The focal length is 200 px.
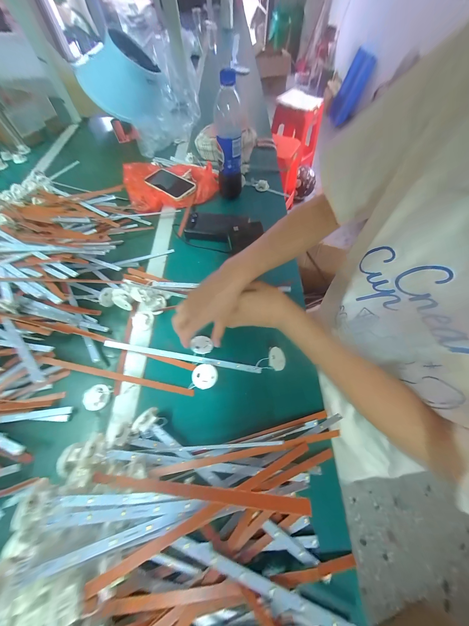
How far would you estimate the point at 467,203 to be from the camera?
16.6 centimetres

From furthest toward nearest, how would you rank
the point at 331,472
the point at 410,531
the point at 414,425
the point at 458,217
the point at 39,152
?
the point at 410,531, the point at 39,152, the point at 331,472, the point at 414,425, the point at 458,217

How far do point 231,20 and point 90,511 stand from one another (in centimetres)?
257.5

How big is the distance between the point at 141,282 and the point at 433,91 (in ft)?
1.435

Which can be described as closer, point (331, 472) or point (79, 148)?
point (331, 472)

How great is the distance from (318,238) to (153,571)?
0.478m

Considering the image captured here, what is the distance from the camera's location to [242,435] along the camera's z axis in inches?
11.75

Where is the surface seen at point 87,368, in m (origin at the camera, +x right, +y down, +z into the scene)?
(-0.246, 0.093, 0.338)

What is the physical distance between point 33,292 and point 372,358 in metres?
0.514

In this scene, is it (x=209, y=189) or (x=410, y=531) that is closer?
(x=209, y=189)

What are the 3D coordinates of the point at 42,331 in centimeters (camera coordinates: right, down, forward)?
(-33.8, 3.2, 35.7)

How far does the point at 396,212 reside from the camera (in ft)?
0.696

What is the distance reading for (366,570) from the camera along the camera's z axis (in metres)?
0.708

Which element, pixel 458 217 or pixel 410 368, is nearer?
pixel 458 217

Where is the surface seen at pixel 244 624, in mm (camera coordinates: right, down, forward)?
(11, 323, 210)

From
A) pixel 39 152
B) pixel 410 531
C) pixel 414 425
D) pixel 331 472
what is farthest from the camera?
pixel 410 531

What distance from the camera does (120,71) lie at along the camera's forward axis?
55.8 centimetres

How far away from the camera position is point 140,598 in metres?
0.207

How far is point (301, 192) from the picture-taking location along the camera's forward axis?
1607 mm

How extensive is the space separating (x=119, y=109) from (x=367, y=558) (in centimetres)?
168.5

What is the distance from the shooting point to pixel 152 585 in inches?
8.57

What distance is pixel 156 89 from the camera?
2.033 feet

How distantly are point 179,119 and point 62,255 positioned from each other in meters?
0.626
